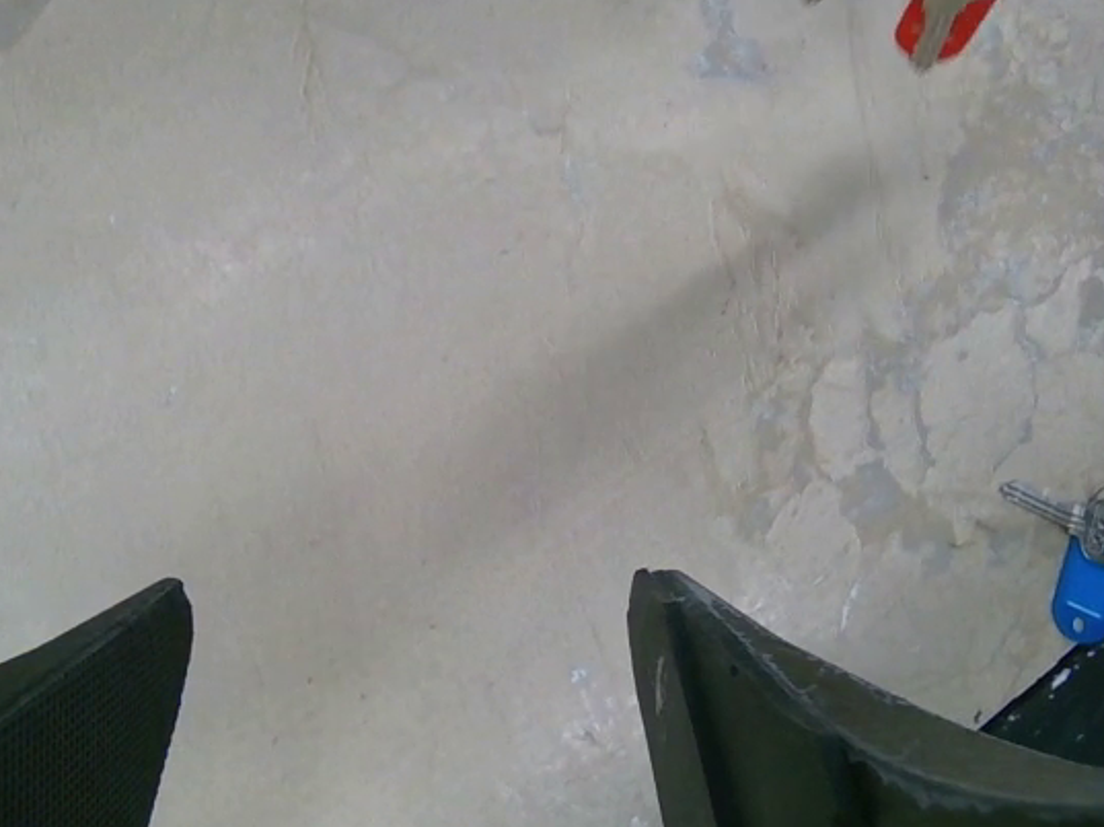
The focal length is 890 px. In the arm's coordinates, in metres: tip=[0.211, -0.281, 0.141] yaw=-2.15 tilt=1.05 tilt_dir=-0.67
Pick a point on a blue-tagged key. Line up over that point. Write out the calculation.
Blue-tagged key: at (1100, 525)
Spot straight below the gripper: (375, 601)
Gap right in the image ≈ 0.261 m
Gap up in the image ≈ 0.028 m
Image right, in the arm's axes = (cos(yaw), sin(yaw)) = (cos(-2.15), sin(-2.15)) = (-0.547, -0.837)
Image up, in the arm's axes = (-sin(yaw), cos(yaw)) = (0.837, -0.547)
Move = gap right · image right + gap up · image up = 0.261 · (-0.547, -0.837) + 0.028 · (0.837, -0.547) = (-0.119, -0.234) m
Target = tip + move = (0.211, -0.281) + (-0.119, -0.234) = (0.092, -0.515) m
Distance to move = √((-0.119)² + (-0.234)²) = 0.263 m
Lined up to begin with (within 0.02 m)? 0.263 ≥ 0.02, so no
